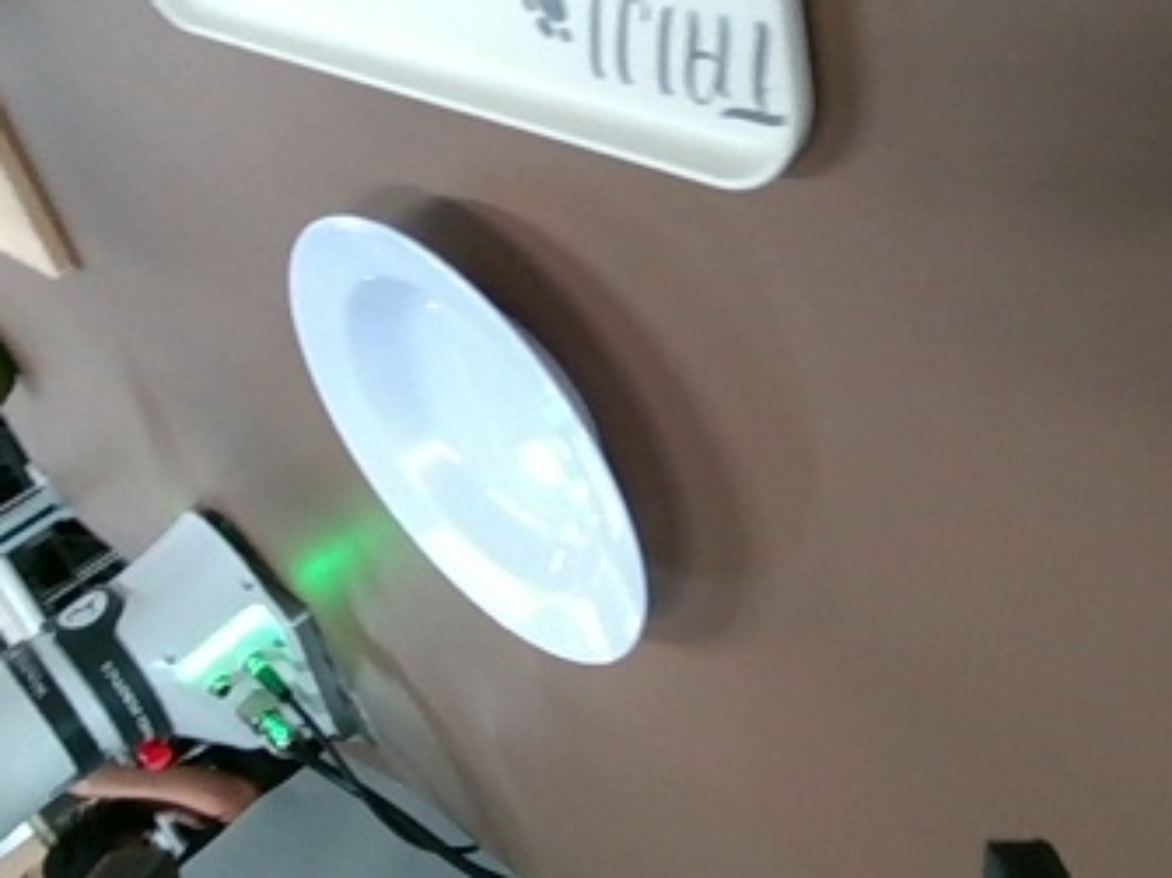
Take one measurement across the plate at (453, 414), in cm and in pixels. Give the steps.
Real size ≈ 21.3 cm
Edges: (315, 222), (628, 652)
Apparent size = √((628 - 315)² + (652 - 222)²) = 532 px
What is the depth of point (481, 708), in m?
0.849
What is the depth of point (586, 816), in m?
0.813
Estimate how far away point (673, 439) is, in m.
0.506
